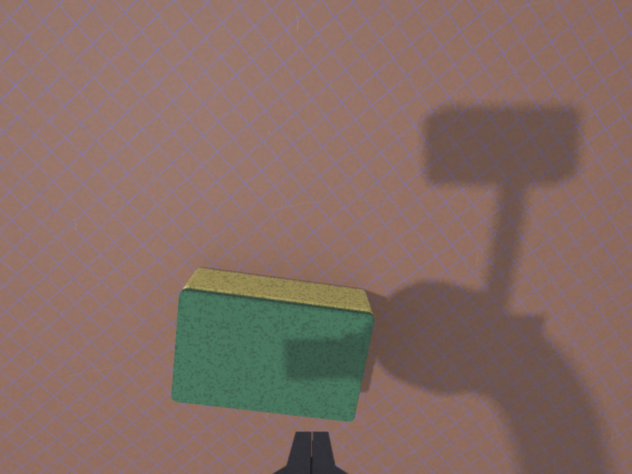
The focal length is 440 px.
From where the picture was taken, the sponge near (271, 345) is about 249 mm away.
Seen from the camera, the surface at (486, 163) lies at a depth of 265 mm.
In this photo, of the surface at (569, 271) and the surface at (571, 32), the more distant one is the surface at (569, 271).
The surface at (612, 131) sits 261 mm from the camera.
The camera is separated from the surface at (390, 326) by 292 mm.
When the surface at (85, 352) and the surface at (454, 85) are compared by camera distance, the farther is the surface at (85, 352).
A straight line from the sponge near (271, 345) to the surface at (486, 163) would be 167 mm long.
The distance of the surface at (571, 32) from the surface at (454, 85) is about 69 mm.
